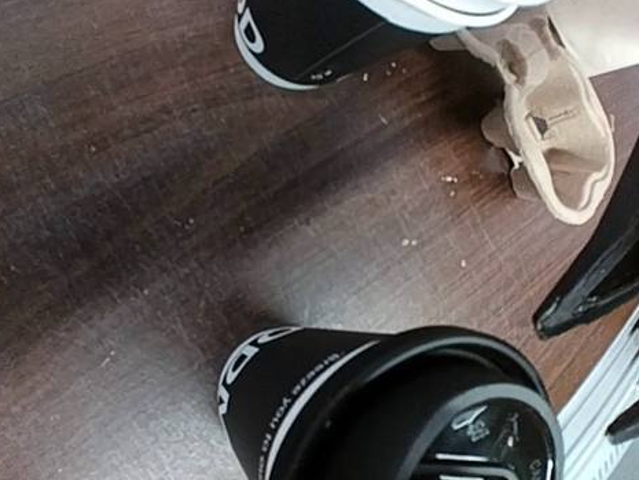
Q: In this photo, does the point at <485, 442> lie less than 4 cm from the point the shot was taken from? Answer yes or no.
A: No
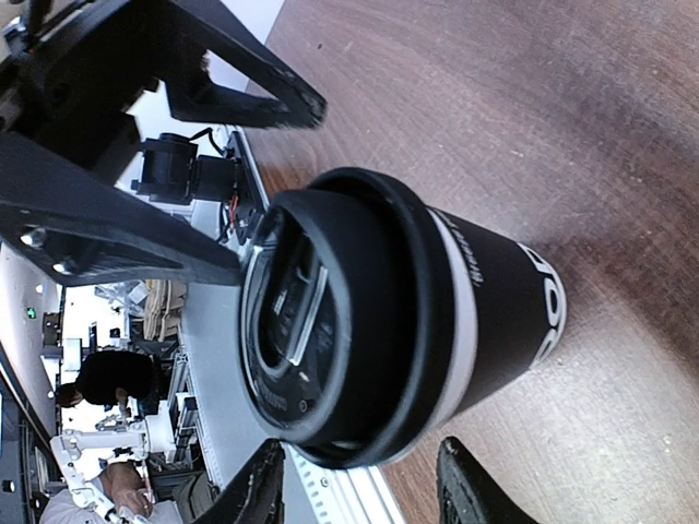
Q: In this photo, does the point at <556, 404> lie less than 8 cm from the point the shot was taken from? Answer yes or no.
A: No
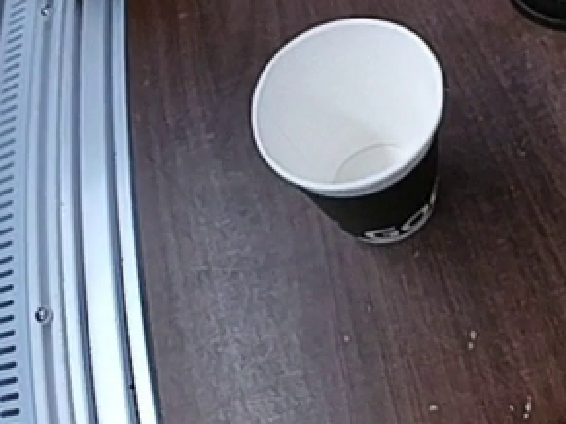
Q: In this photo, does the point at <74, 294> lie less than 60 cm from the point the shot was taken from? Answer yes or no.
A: Yes
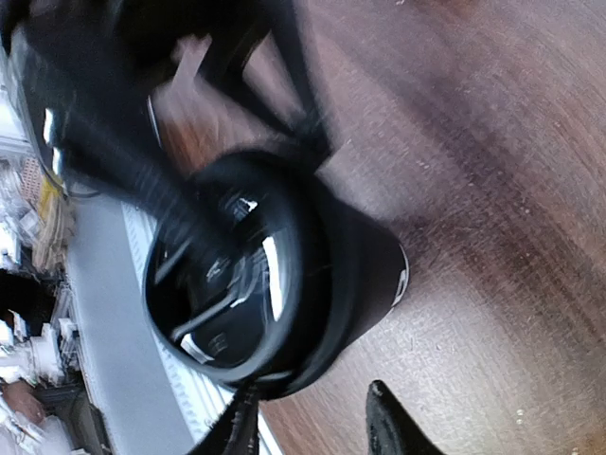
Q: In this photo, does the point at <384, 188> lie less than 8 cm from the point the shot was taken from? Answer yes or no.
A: No
